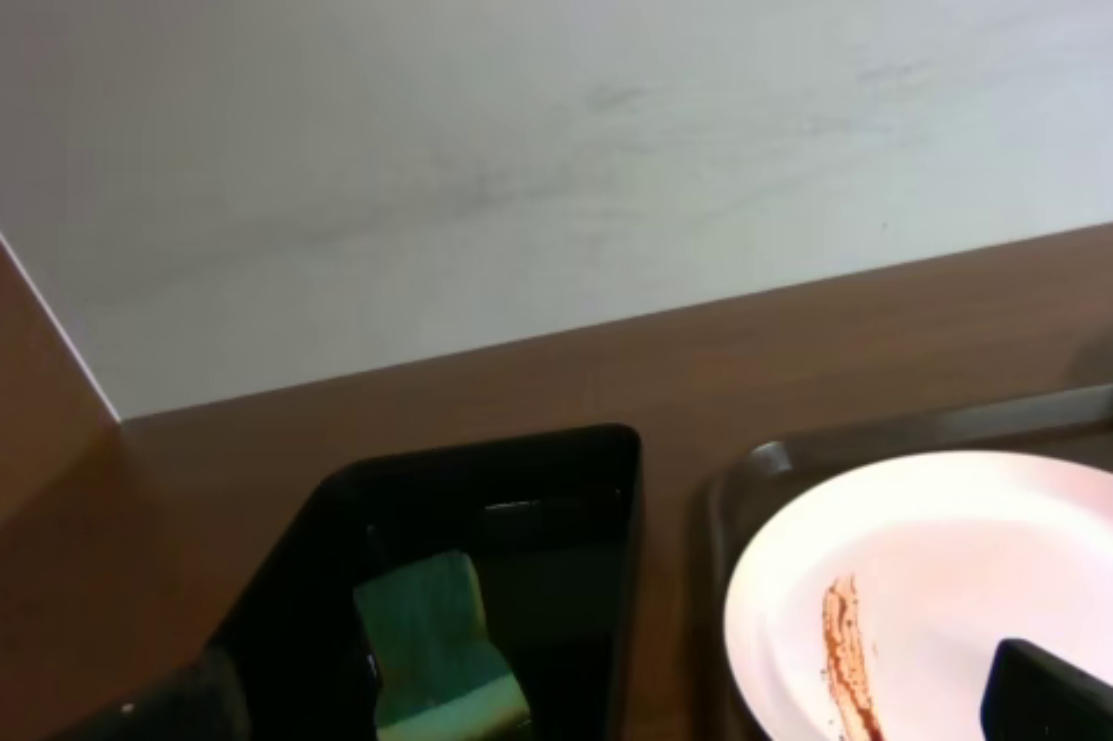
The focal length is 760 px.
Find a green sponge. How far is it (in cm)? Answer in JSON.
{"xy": [456, 735], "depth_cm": 28.7}
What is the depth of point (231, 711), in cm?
9.2
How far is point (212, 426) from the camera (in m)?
0.65
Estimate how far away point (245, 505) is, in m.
0.52
